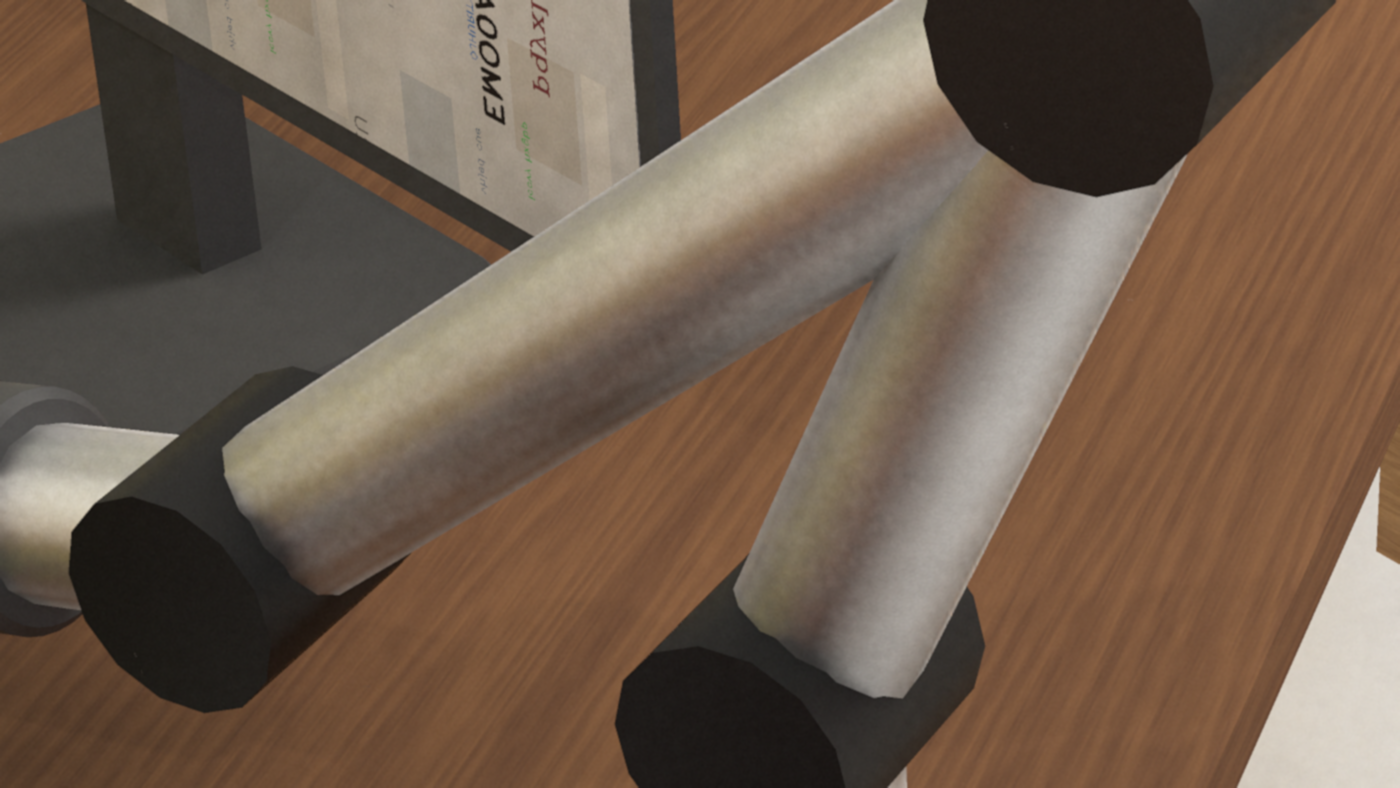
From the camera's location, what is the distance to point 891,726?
3.065 feet

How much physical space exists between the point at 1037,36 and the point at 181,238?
2.163 ft

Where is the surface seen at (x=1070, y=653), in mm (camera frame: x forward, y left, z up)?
(1198, -111, -77)

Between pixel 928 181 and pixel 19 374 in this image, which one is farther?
pixel 19 374

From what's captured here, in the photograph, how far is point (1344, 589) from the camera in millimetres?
2669

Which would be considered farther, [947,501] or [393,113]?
[393,113]

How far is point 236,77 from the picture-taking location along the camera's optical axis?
130.3cm

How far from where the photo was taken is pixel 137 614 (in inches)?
39.79

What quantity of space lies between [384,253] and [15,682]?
0.254 m

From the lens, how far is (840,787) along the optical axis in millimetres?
920

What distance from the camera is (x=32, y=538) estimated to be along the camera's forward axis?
1.038m

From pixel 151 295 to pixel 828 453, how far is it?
1.785ft

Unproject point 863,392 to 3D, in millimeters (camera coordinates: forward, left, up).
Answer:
(875, -36, 0)

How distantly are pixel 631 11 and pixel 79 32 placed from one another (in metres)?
0.531

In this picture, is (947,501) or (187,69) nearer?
(947,501)

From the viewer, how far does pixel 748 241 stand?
0.864 m

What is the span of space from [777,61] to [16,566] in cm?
55.9

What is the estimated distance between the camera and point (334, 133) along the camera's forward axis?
1265 mm

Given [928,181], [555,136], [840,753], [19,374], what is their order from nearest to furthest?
[928,181]
[840,753]
[555,136]
[19,374]

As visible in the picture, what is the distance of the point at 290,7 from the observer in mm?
1256

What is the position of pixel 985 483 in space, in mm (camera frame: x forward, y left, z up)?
(881, -63, -20)

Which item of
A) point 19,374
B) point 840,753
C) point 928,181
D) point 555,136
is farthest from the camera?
point 19,374

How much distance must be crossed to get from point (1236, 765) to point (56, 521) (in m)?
0.363
